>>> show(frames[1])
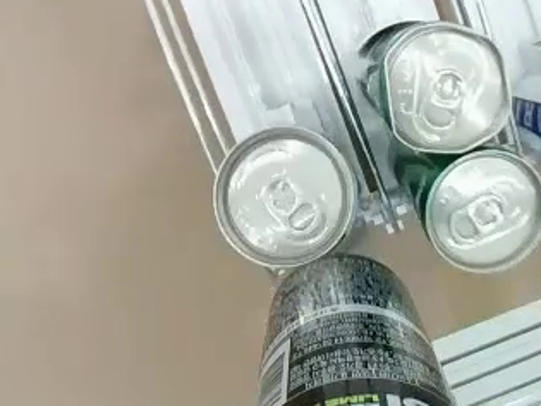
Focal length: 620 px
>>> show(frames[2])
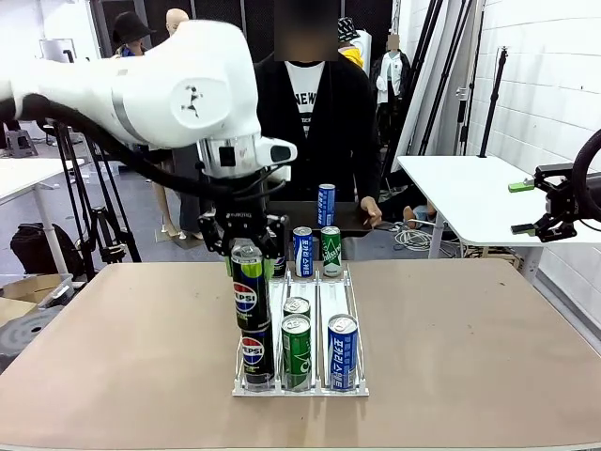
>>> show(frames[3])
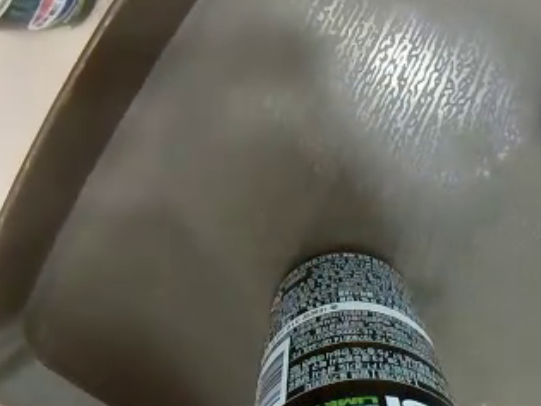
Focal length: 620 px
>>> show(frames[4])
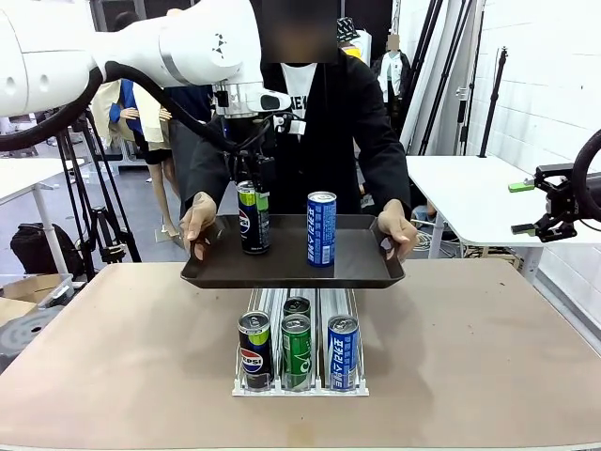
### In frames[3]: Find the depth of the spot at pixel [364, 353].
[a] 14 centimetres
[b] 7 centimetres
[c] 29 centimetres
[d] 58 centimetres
[a] 14 centimetres

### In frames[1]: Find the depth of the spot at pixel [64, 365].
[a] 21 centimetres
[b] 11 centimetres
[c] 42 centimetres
[c] 42 centimetres

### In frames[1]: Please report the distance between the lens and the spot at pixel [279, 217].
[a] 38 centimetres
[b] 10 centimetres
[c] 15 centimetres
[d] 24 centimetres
[d] 24 centimetres

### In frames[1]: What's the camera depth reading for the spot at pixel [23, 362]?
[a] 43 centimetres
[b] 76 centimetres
[a] 43 centimetres

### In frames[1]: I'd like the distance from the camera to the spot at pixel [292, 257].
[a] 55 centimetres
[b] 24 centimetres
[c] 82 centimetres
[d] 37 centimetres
[b] 24 centimetres

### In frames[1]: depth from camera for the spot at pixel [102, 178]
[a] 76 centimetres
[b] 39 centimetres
[b] 39 centimetres

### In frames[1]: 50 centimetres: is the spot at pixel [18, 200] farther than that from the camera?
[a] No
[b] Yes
[a] No

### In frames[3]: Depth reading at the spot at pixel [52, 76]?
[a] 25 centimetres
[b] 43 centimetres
[b] 43 centimetres

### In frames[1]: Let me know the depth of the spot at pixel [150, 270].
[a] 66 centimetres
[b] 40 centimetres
[b] 40 centimetres

